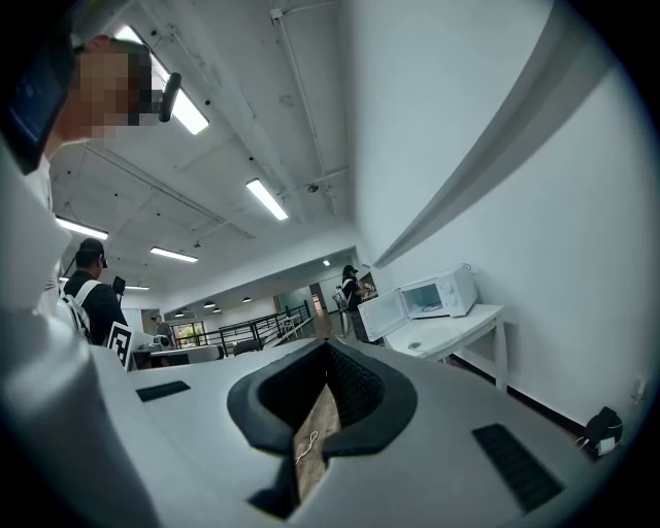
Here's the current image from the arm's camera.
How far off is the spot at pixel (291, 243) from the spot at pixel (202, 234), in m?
2.470 m
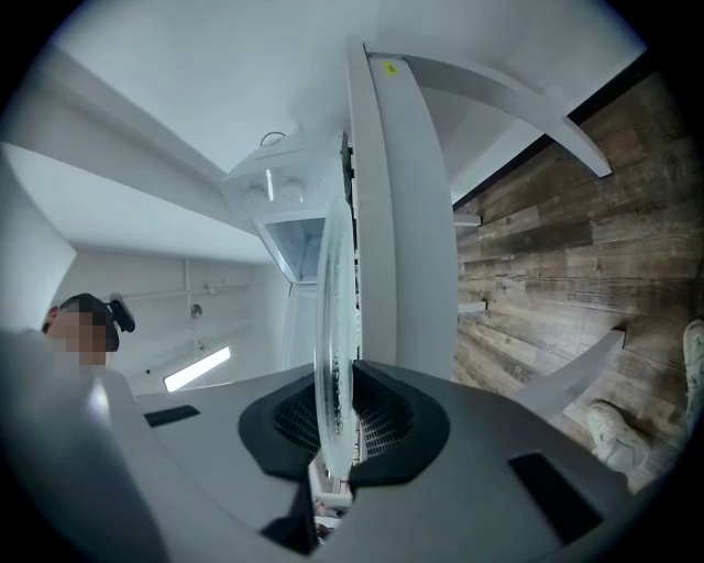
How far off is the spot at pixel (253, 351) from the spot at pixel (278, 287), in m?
1.709 m
